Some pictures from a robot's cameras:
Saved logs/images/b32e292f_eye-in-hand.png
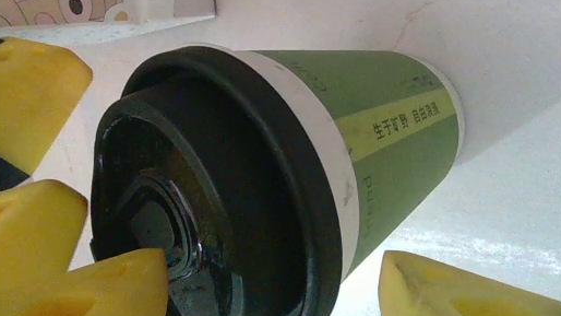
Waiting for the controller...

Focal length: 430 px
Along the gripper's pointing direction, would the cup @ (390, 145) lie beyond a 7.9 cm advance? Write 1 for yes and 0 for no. 0
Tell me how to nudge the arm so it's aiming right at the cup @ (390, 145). Aiming the tool tip at the cup @ (390, 145) without moving forward requires 3 cm to the right and 1 cm up.
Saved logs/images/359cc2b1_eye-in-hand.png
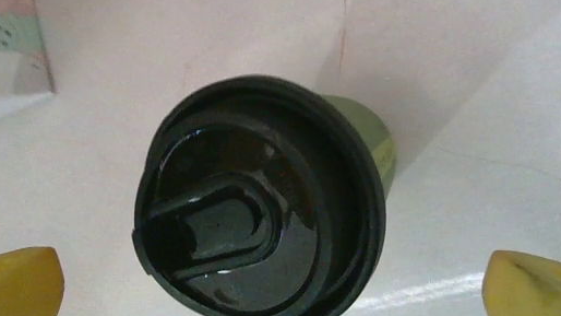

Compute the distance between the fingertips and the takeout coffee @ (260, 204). The Euclidean distance from the gripper fingertips to the takeout coffee @ (260, 204) is 3 cm.
